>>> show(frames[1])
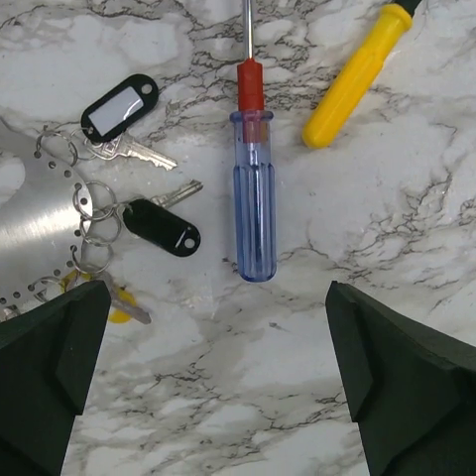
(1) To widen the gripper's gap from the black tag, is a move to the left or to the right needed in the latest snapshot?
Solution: Right.
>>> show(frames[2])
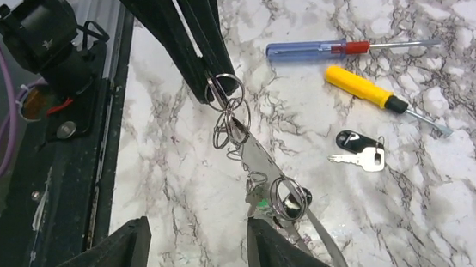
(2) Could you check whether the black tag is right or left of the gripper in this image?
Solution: Right.
